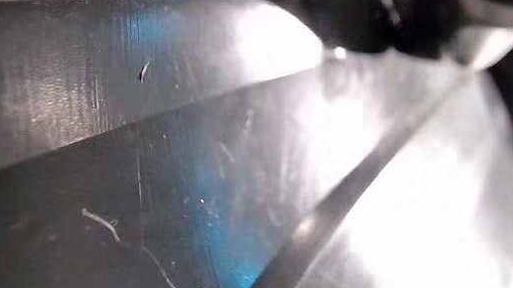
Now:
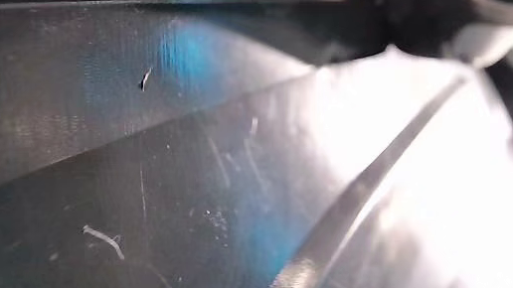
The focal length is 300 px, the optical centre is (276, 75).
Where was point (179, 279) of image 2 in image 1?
moved
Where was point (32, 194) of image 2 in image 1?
moved
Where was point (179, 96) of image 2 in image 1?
moved
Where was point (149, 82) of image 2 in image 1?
moved
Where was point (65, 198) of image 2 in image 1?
moved
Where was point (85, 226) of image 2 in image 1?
moved
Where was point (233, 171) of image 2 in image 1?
moved
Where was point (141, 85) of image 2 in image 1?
moved
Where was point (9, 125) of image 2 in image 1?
moved
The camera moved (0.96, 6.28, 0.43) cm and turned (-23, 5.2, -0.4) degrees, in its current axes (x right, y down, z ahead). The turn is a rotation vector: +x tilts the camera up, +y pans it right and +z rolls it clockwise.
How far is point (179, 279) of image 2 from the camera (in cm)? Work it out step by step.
Same point in image 1: it moved, so can't triangulate
Estimated depth ≈ 6.7 cm
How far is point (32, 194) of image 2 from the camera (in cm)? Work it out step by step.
Same point in image 1: it moved, so can't triangulate
Estimated depth ≈ 6.1 cm
